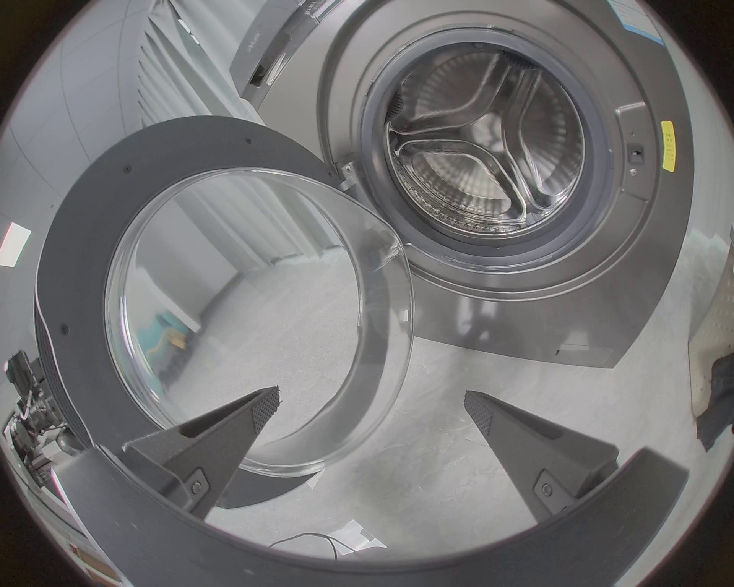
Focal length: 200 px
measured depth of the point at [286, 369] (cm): 86
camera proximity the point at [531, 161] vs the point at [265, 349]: point at [531, 161]
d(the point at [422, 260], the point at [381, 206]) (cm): 12
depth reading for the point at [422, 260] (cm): 36
